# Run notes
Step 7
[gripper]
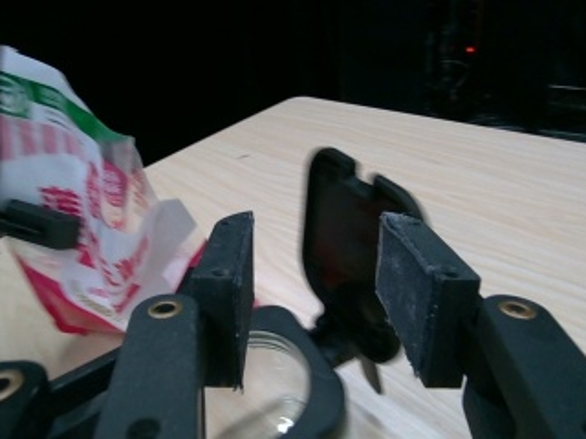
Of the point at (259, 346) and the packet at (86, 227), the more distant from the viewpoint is the packet at (86, 227).
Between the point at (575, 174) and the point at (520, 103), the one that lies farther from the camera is the point at (520, 103).
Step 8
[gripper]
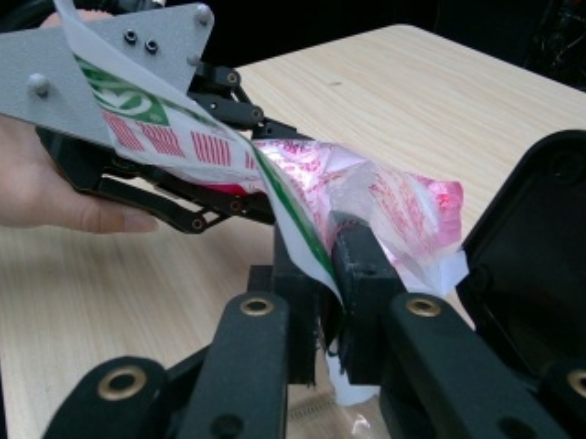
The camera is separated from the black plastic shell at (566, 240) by 115 millimeters.
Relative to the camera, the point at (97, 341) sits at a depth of 239 millimeters.
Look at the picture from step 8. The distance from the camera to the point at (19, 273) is 277 millimeters.
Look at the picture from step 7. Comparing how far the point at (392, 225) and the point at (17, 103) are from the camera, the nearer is the point at (392, 225).
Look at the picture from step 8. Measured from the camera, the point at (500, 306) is 139 millimeters away.
